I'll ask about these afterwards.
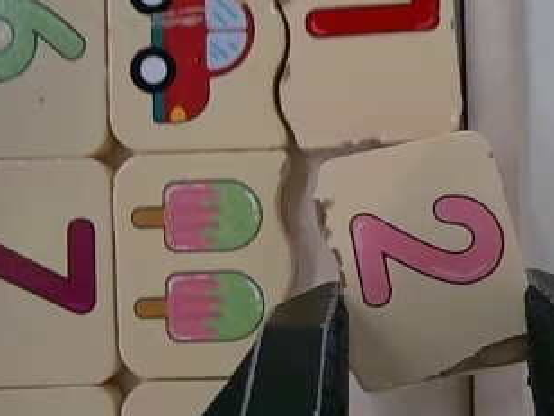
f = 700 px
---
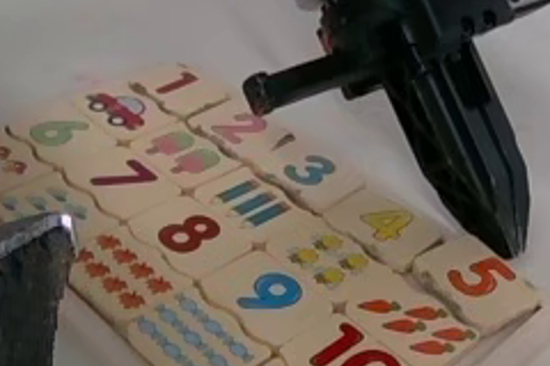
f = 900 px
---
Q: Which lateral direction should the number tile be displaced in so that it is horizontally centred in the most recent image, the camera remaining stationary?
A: left
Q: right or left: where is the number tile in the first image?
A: right
